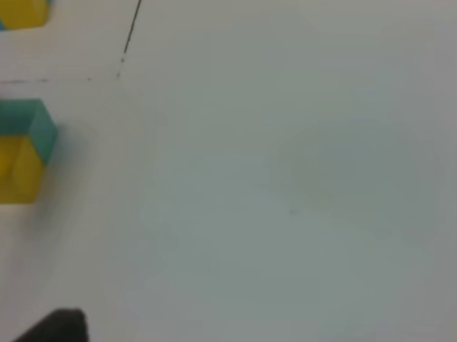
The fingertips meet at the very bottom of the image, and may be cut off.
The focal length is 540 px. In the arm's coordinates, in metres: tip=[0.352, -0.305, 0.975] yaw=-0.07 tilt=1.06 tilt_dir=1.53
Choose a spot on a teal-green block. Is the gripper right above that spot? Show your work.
Teal-green block: at (23, 121)
Where the gripper would land: below the image
Gap right in the image ≈ -0.169 m
Gap up in the image ≈ 0.218 m
Image right, in the arm's axes = (cos(yaw), sin(yaw)) = (cos(-0.07), sin(-0.07)) = (0.998, -0.070)
Image up, in the arm's axes = (-sin(yaw), cos(yaw)) = (0.070, 0.998)
Move = gap right * image right + gap up * image up = -0.169 * (0.998, -0.070) + 0.218 * (0.070, 0.998) = (-0.153, 0.229) m
New position = tip + move = (0.352, -0.305) + (-0.153, 0.229) = (0.199, -0.076) m
Length of the move = sqrt((-0.153)^2 + 0.229^2) = 0.275 m
Lined up (within 0.02 m)? 0.275 >= 0.02, so no
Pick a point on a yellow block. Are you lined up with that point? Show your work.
Yellow block: at (5, 166)
Where the gripper would land: below the image
Gap right in the image ≈ -0.170 m
Gap up in the image ≈ 0.178 m
Image right, in the arm's axes = (cos(yaw), sin(yaw)) = (cos(-0.07), sin(-0.07)) = (0.998, -0.070)
Image up, in the arm's axes = (-sin(yaw), cos(yaw)) = (0.070, 0.998)
Move = gap right * image right + gap up * image up = -0.170 * (0.998, -0.070) + 0.178 * (0.070, 0.998) = (-0.157, 0.190) m
New position = tip + move = (0.352, -0.305) + (-0.157, 0.190) = (0.195, -0.115) m
Length of the move = sqrt((-0.157)^2 + 0.190^2) = 0.246 m
Lined up (within 0.02 m)? 0.246 >= 0.02, so no
